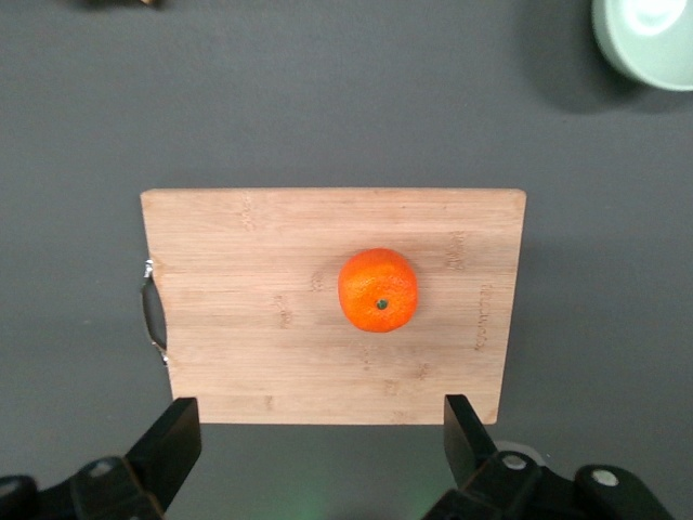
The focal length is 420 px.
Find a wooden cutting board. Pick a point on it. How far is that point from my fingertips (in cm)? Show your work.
Where the fingertips would meet: at (323, 423), depth ≈ 16.4 cm
Wooden cutting board: at (265, 347), depth ≈ 40.5 cm
Forward = object depth − fingertip depth = 40.5 − 16.4 = 24.1 cm
Right of the fingertips ≈ -7.1 cm
Down from the fingertips ≈ 1.7 cm
Total distance = √(forward² + right² + down²) = √(24.1² + (-7.1)² + 1.7²) = 25.2 cm
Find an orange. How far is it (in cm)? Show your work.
Location: (376, 284)
Edges: (377, 248), (377, 332)
Span in pixels = 332 − 248 = 84 px
Physical span ≈ 7.0 cm
Depth = focal length × physical span ÷ span in pixels = 420 × 7.0 ÷ 84 = 35.0 cm
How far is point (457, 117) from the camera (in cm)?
34.9
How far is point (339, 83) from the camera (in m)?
0.34
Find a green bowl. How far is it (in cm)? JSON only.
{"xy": [643, 35], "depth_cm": 31.9}
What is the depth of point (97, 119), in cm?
35.0
